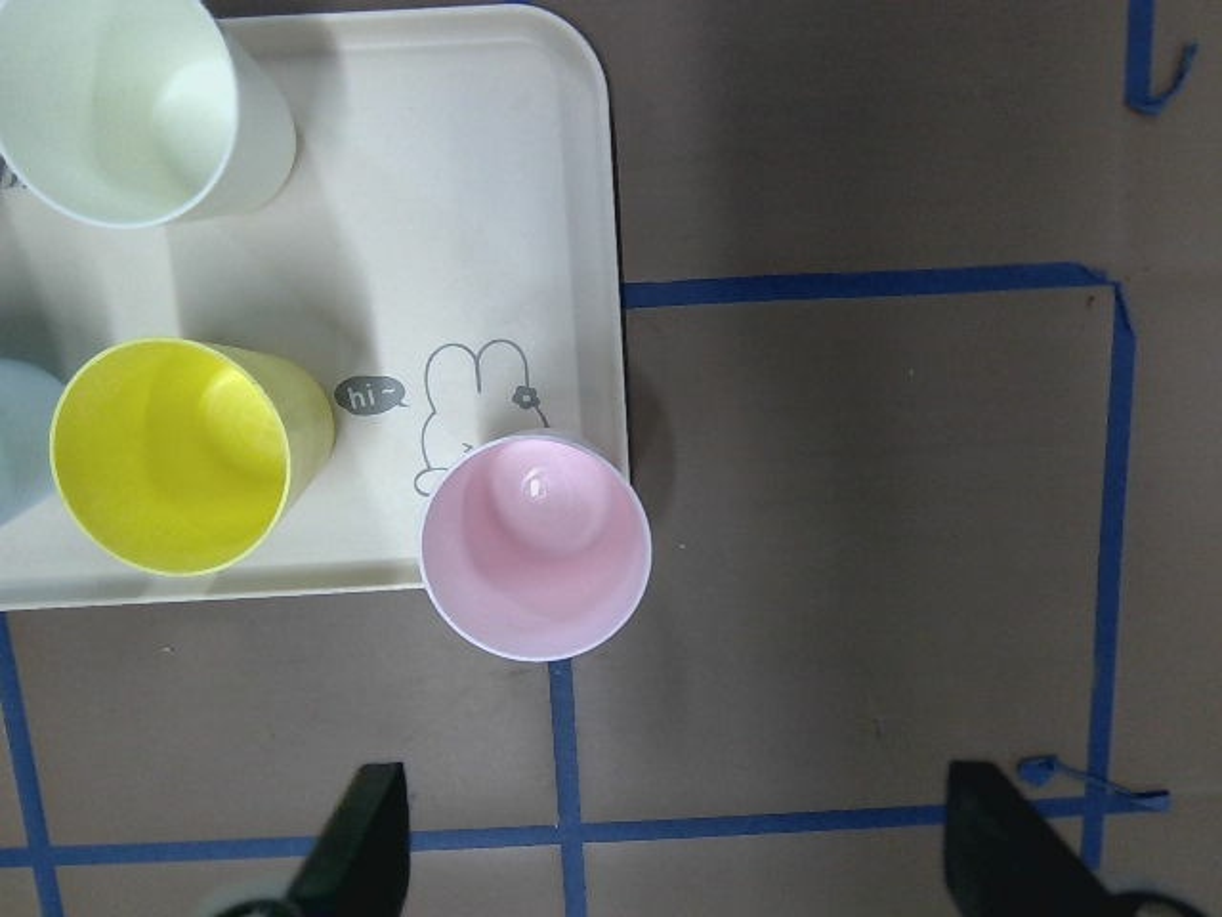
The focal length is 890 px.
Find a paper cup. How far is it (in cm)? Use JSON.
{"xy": [188, 444], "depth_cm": 33.9}
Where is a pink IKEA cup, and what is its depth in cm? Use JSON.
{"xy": [537, 549], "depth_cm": 37.4}
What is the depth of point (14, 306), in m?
0.349
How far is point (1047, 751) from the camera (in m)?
0.399
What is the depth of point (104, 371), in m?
0.278
